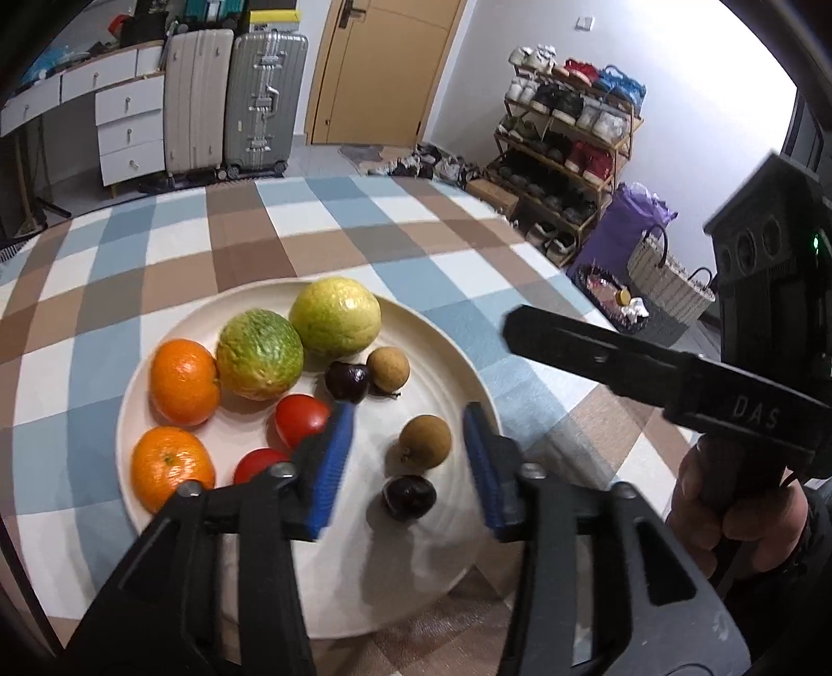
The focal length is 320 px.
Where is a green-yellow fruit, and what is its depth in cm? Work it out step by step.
Position in the image: (336, 317)
Endpoints: (317, 280), (356, 352)
Span in the image = sqrt((356 - 317)^2 + (352 - 280)^2) = 82 px
Physical span ≈ 4.5 cm
Depth = focal length * physical span / span in the image = 320 * 4.5 / 82 = 17.6 cm
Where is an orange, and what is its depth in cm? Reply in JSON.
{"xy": [183, 369], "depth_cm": 11.9}
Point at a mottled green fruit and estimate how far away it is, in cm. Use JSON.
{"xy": [258, 348], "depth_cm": 13.4}
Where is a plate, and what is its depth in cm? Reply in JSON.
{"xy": [371, 571], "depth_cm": 11.3}
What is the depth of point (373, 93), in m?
1.767
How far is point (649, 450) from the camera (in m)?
0.205
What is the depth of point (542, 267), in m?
0.365
